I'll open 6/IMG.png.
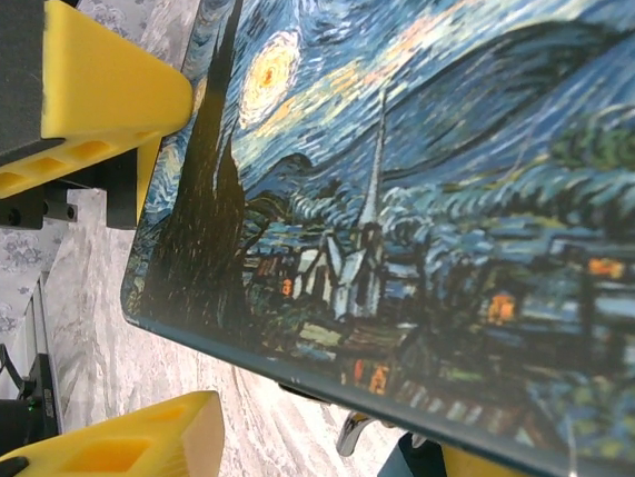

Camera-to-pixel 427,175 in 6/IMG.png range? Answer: About 5.4 centimetres.
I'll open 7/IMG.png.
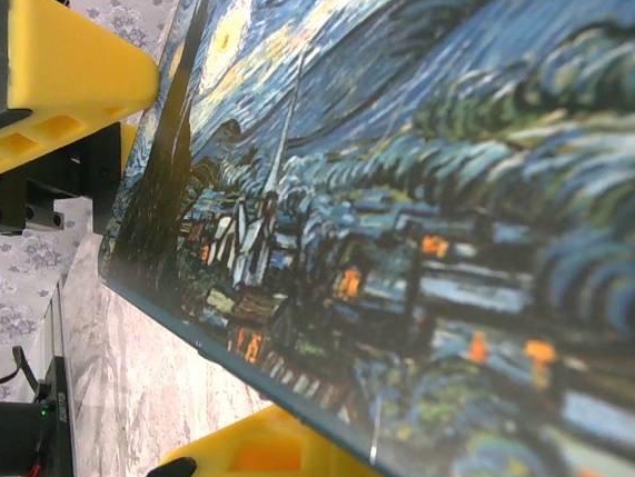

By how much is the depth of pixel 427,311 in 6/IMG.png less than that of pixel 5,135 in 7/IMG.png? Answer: 6.9 centimetres.
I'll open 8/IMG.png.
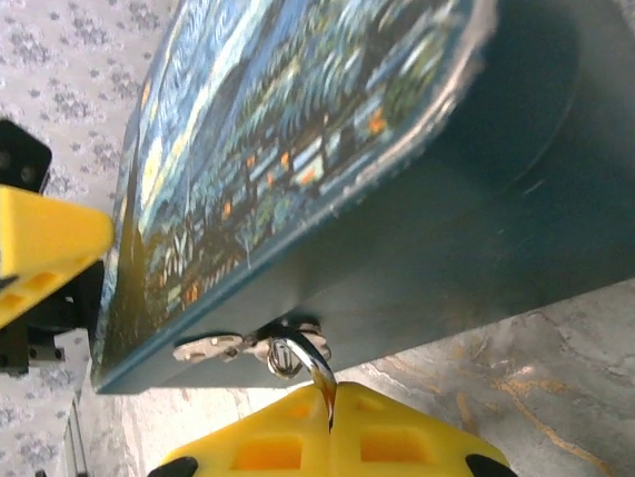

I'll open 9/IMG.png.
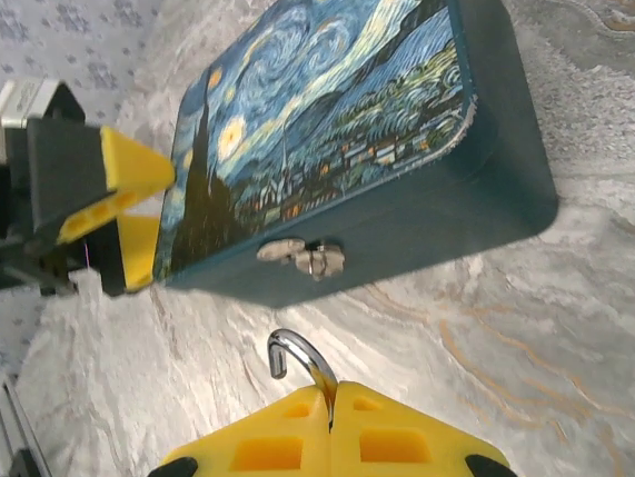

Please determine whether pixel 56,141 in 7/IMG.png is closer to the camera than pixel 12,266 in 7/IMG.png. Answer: Yes.
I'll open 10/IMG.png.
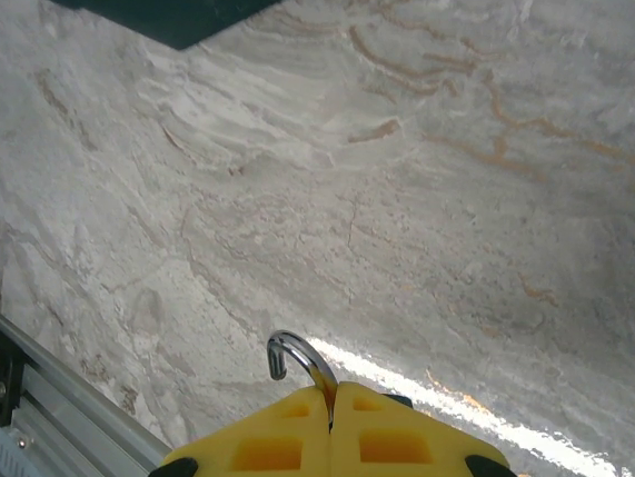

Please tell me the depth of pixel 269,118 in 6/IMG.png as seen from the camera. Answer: About 9.1 centimetres.
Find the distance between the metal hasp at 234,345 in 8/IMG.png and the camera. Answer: About 9.7 centimetres.
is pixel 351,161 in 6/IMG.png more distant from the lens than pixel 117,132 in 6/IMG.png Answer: No.
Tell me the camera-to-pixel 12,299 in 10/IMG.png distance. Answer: About 38.8 centimetres.
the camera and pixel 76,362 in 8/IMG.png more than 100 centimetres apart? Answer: No.
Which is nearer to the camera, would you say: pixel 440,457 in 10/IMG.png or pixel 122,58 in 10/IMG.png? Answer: Pixel 440,457 in 10/IMG.png.
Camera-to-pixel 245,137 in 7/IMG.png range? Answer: About 7.4 centimetres.
